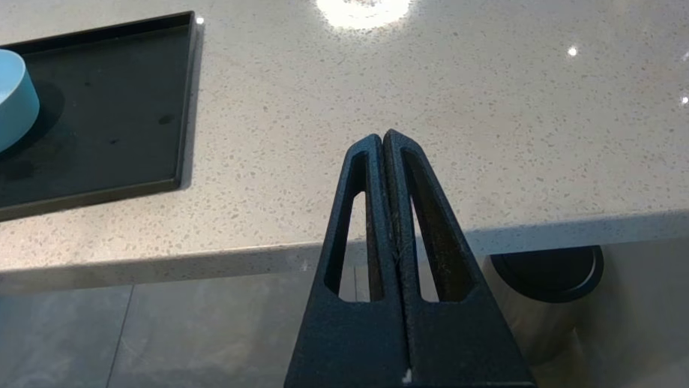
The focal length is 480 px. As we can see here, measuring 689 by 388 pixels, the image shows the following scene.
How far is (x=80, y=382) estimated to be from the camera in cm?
109.6

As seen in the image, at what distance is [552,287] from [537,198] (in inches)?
22.14

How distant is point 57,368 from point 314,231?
1082 mm

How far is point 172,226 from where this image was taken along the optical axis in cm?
35.1

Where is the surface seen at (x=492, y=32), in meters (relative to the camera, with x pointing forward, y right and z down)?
(0.451, 0.142, -0.154)

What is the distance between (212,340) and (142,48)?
80.8 centimetres

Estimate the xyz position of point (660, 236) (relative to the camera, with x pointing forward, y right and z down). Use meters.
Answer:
(0.333, 0.220, 0.030)

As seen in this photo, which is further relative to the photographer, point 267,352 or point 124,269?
point 267,352

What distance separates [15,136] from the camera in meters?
0.416

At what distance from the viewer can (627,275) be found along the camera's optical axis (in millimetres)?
811

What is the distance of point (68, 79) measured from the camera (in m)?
0.471

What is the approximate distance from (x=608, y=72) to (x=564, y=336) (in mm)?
706

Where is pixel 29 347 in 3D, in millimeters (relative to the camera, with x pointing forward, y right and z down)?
(1153, -754, 367)

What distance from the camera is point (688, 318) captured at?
673 mm

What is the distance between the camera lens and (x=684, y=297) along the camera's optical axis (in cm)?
67.3

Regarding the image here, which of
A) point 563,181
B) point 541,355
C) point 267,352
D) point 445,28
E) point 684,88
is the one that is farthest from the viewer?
point 267,352

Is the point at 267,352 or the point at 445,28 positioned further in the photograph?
the point at 267,352

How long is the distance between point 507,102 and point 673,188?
0.134 metres

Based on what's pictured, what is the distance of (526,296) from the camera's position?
0.826 meters

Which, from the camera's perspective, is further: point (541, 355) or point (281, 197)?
point (541, 355)

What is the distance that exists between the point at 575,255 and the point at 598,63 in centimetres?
53.3

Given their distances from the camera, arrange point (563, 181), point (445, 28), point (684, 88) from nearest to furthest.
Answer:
point (563, 181) < point (684, 88) < point (445, 28)

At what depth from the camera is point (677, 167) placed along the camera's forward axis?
337 millimetres
